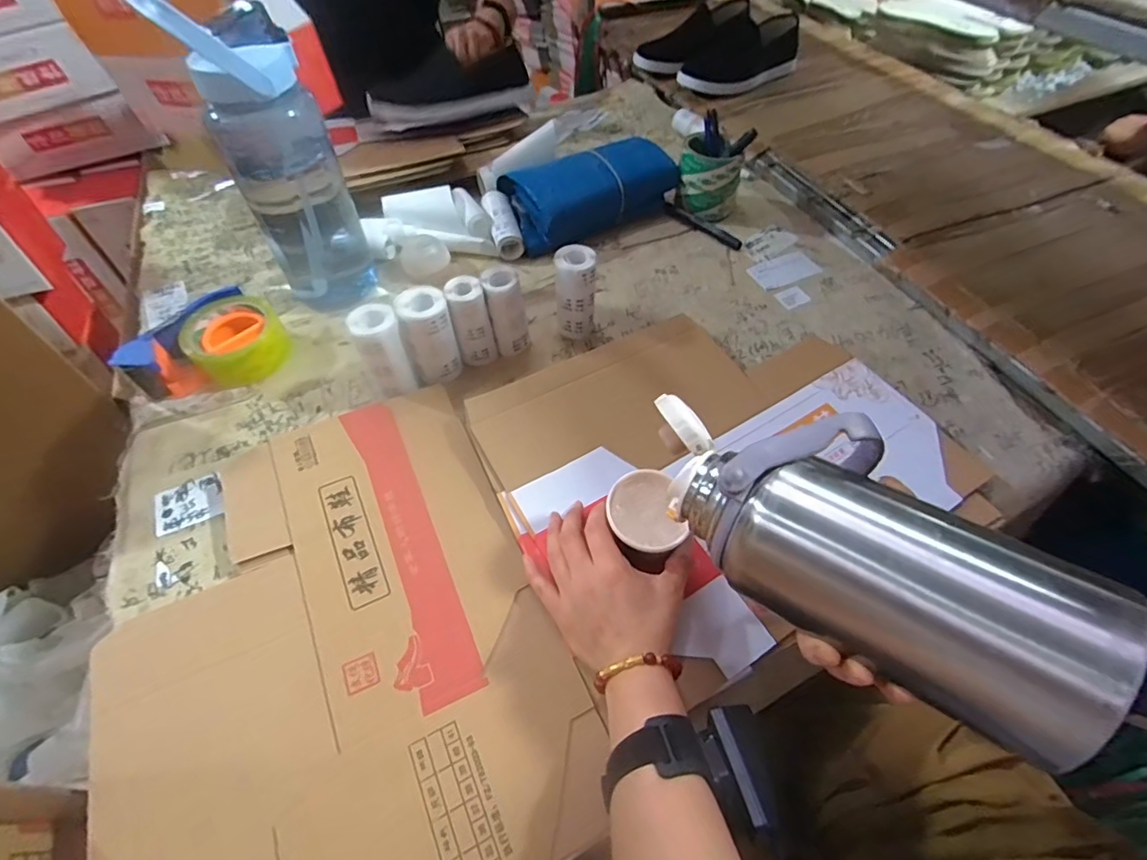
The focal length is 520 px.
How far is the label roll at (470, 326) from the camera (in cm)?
56.2
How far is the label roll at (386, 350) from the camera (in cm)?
53.8
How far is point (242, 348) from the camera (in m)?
0.566
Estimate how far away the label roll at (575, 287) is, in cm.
58.8
